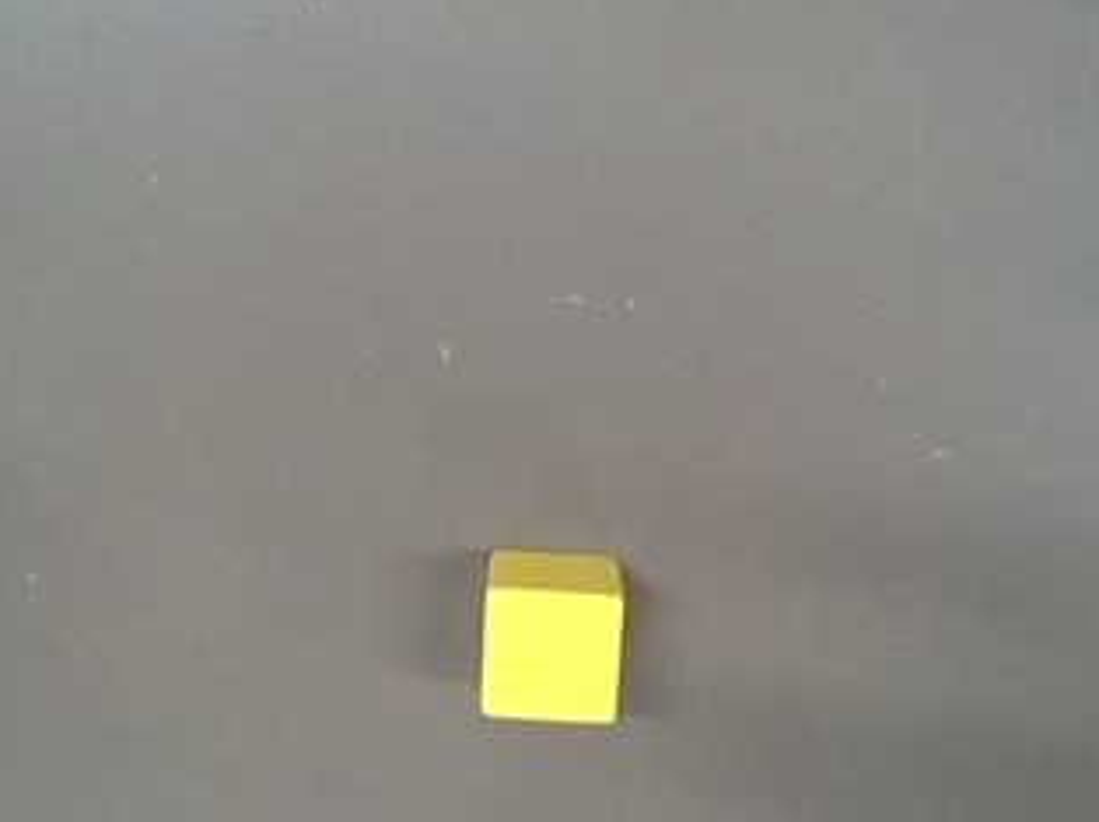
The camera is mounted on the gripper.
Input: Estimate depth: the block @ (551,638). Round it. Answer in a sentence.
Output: It's about 19 inches away.
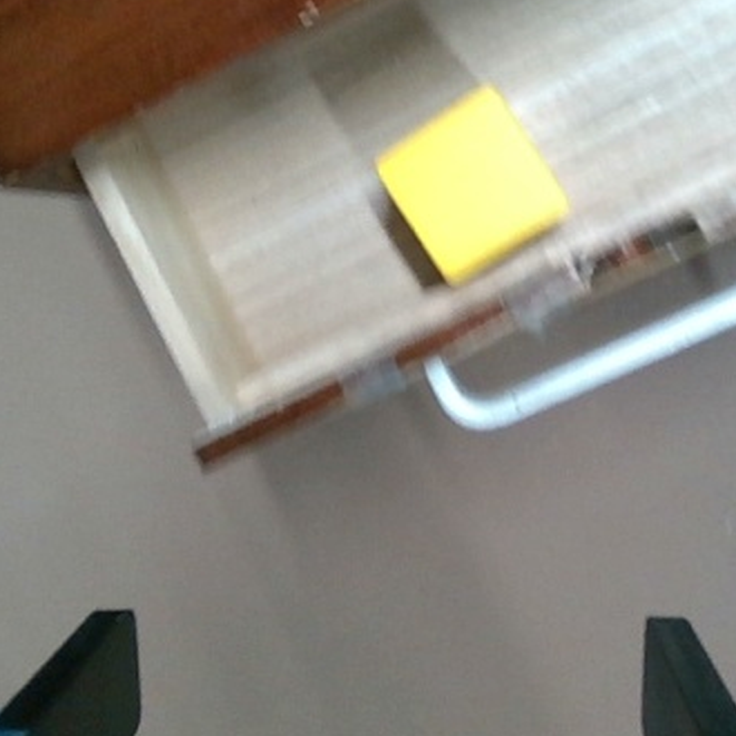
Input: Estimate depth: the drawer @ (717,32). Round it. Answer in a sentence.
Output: It's about 13 inches away.
